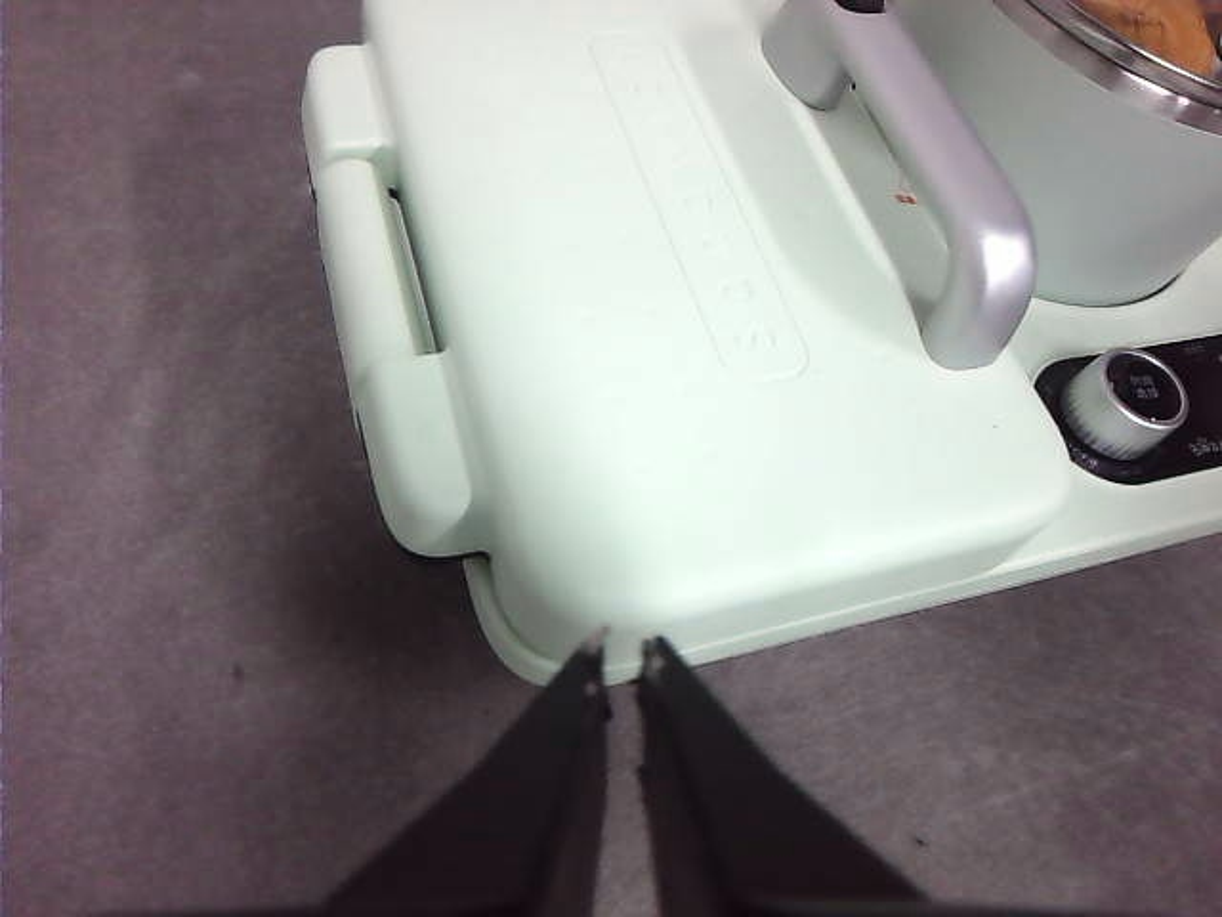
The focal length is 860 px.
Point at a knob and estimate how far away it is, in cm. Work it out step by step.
Pixel: (1127, 402)
Edge pixels: (1080, 438), (1168, 367)
Apparent size = √((1168 - 1080)² + (438 - 367)²) = 113 px
Actual size ≈ 3.9 cm
Depth = focal length × actual size / apparent size = 860 × 3.9 / 113 = 29.7 cm
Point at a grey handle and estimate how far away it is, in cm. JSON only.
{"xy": [821, 42], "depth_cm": 28.2}
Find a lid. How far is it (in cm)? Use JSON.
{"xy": [1135, 52], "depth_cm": 25.4}
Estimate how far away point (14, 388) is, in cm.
29.0
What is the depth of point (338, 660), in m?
0.268
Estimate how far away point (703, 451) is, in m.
0.224
